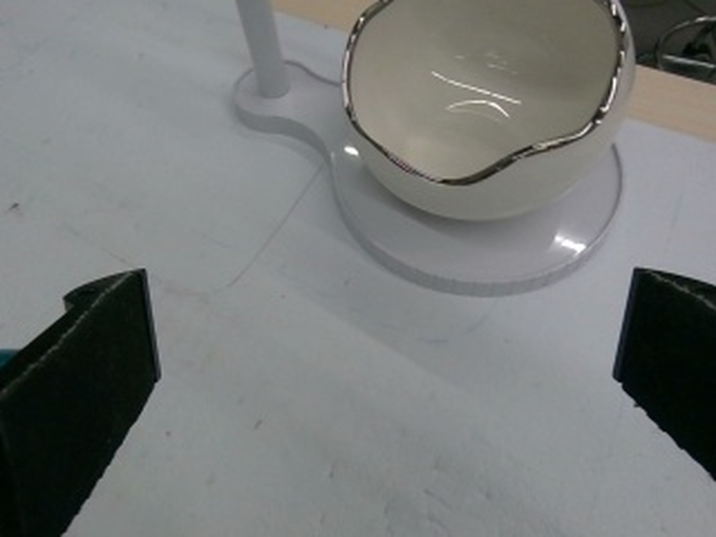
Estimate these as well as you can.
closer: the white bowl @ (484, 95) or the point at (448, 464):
The point at (448, 464)
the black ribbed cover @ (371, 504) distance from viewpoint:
No black ribbed cover in view
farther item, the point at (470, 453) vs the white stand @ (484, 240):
The white stand @ (484, 240)
